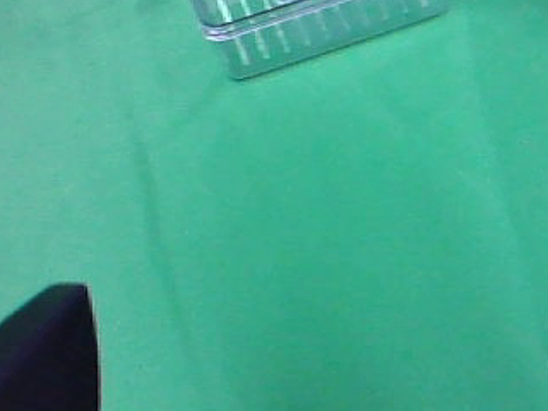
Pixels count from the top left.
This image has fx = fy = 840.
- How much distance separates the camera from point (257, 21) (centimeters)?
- 37.9 centimeters
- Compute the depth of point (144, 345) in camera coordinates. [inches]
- 14.5 inches
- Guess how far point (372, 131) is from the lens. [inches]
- 15.8 inches
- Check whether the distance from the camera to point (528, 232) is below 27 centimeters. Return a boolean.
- False
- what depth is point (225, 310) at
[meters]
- 0.371 meters
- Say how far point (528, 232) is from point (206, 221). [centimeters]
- 14.5 centimeters
